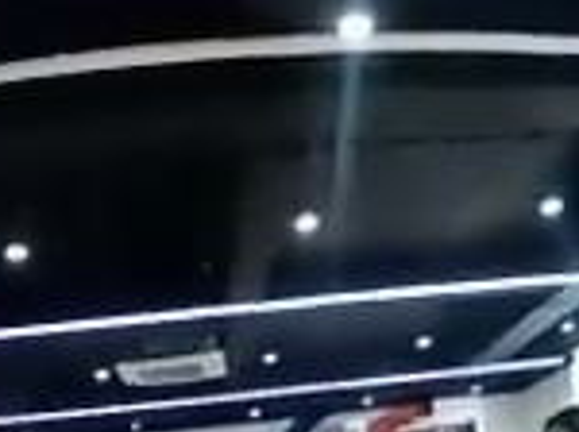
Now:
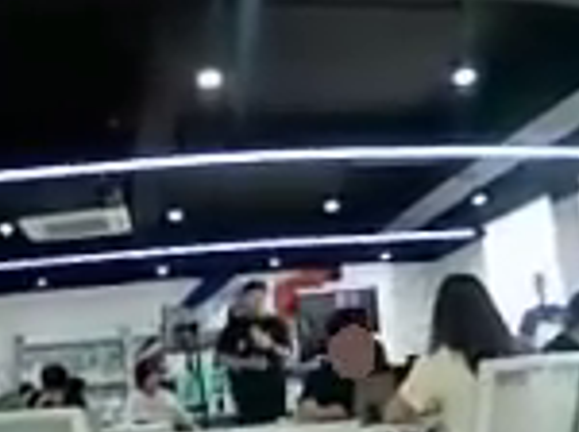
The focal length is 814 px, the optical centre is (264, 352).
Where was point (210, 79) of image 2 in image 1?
[306, 223]
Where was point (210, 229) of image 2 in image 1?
[304, 370]
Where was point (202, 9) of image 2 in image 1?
[300, 155]
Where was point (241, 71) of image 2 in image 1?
[336, 214]
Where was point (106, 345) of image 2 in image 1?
out of view
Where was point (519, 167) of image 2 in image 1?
out of view
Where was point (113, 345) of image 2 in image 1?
out of view
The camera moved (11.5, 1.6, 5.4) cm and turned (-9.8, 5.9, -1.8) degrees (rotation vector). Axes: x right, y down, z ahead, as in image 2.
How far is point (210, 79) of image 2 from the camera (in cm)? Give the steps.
Same point in image 1: (306, 223)
Lens distortion: too large to triangulate
Depth ≈ 463.3 cm
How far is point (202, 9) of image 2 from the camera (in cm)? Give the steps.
Same point in image 1: (300, 155)
Lens distortion: too large to triangulate
Depth ≈ 390.9 cm
